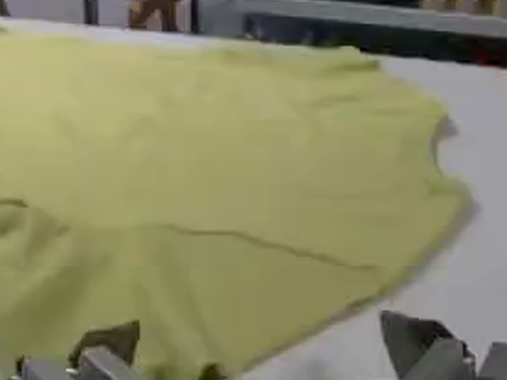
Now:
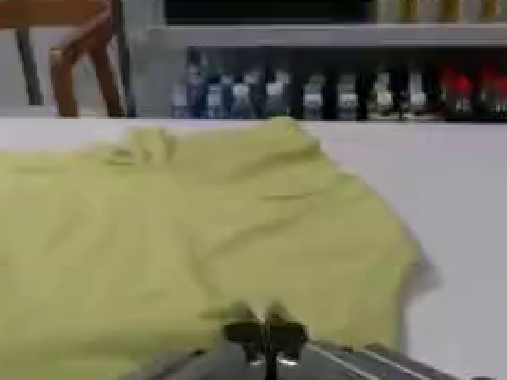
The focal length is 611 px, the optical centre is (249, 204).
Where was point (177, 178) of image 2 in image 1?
[275, 74]
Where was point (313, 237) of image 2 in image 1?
[376, 109]
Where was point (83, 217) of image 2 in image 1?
[213, 86]
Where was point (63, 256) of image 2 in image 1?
[205, 102]
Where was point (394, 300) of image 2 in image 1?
[430, 139]
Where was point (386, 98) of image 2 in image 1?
hidden
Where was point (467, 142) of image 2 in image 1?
[489, 76]
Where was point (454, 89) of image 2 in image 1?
hidden
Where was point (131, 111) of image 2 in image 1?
hidden
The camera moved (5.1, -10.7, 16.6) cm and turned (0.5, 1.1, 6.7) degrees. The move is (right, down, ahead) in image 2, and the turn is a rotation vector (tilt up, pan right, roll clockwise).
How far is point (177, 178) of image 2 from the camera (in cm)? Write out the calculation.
Match in image 1: (275, 74)
Lens distortion: small
Corrected for the turn = (275, 74) rotated by (-0.5, -1.1, -6.7) degrees = (248, 78)
Disparity in y = 78 − 178 = -100 px
Pixels from centre = 78 − 204 = -126 px
Depth = (focal length × move down − pixels from centre × move ahead) / disparity = (611 × (-10.7) − (-126) × 16.6) / (-100) = (-6537.7 − (-2091.6)) / (-100) = -4446.1 / (-100) = 44.5 cm
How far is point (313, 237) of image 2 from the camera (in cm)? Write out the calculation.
Match in image 1: (376, 109)
Lens distortion: small
Corrected for the turn = (376, 109) rotated by (-0.5, -1.1, -6.7) degrees = (352, 101)
Disparity in y = 101 − 237 = -136 px
Pixels from centre = 101 − 204 = -103 px
Depth = (focal length × move down − pixels from centre × move ahead) / disparity = (611 × (-10.7) − (-103) × 16.6) / (-136) = (-6537.7 − (-1709.8)) / (-136) = -4827.9 / (-136) = 35.5 cm
